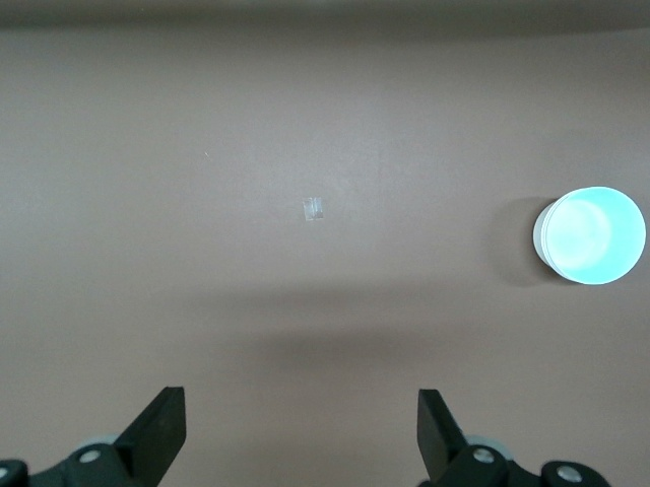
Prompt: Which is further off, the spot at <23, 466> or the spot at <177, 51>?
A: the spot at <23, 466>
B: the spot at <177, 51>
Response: B: the spot at <177, 51>

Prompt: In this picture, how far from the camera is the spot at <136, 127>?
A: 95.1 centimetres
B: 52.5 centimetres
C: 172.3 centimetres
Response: B: 52.5 centimetres

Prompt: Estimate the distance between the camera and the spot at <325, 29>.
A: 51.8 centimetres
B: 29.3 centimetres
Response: A: 51.8 centimetres

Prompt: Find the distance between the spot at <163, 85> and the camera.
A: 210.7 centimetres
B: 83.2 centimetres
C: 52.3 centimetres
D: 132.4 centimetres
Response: C: 52.3 centimetres

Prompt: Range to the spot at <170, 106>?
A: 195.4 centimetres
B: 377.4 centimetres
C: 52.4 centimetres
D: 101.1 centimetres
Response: C: 52.4 centimetres

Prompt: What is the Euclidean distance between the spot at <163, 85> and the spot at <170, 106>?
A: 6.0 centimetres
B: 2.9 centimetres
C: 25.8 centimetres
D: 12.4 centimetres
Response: B: 2.9 centimetres

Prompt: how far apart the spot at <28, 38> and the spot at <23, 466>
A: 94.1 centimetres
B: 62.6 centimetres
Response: B: 62.6 centimetres

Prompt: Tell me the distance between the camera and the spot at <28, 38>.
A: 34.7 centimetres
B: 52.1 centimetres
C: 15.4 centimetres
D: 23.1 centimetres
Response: B: 52.1 centimetres

